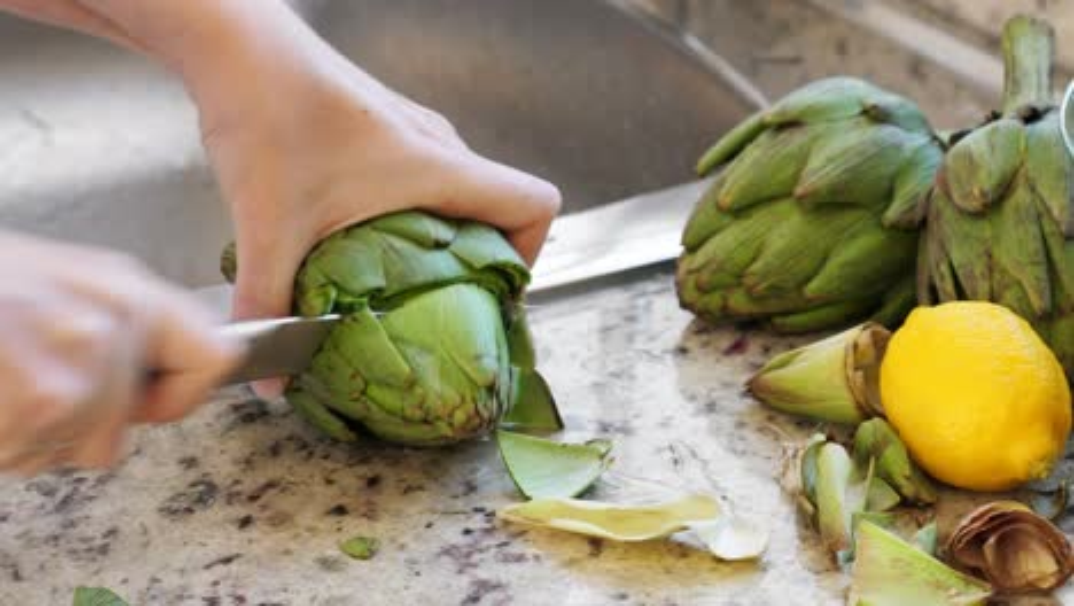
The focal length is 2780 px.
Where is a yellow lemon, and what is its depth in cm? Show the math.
Location: (976, 395)
Opposite edges: (907, 320), (1047, 471)
Span in pixels = √((1047 − 907)² + (471 − 320)²) = 206 px
Real span ≈ 7.0 cm
Depth = focal length × real span ÷ span in pixels = 2780 × 7.0 ÷ 206 = 94.5 cm
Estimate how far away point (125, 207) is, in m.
1.311
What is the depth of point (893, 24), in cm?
134.1
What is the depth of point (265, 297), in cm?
97.7
